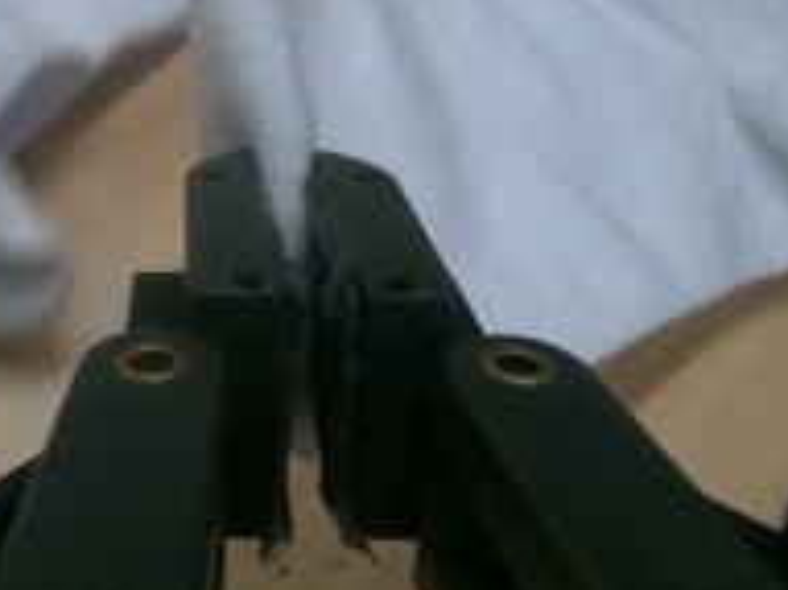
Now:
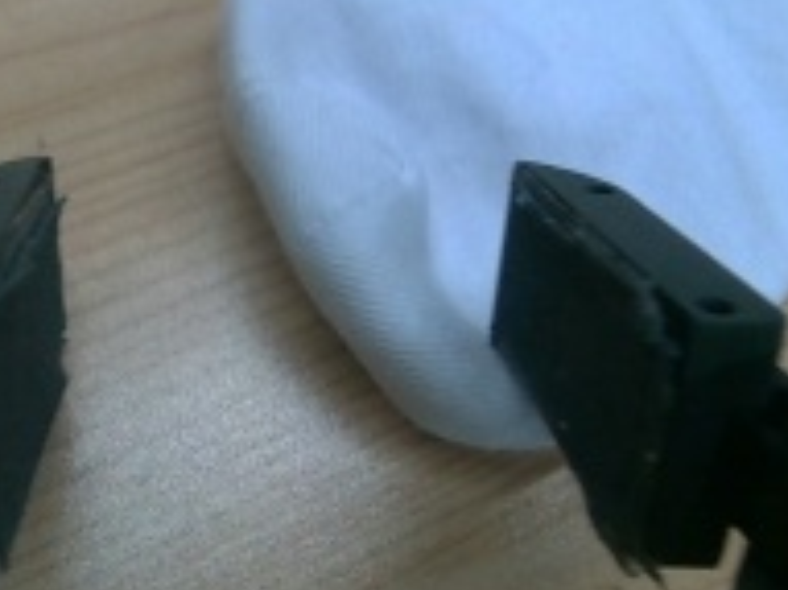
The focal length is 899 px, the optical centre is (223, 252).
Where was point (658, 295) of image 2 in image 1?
on the gripper
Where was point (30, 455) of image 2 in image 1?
on the gripper
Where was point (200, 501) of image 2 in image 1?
out of view
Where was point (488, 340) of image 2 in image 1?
moved
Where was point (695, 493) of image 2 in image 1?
on the gripper
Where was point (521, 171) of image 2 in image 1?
on the gripper
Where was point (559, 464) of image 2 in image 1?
on the gripper
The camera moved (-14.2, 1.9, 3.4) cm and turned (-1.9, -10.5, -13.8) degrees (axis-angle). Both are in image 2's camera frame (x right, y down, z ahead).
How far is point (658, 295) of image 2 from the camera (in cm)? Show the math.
In image 1: it moves with the camera, so can't triangulate
Depth ≈ 7.4 cm
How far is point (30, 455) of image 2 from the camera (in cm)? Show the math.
In image 1: it moves with the camera, so can't triangulate
Depth ≈ 8.6 cm
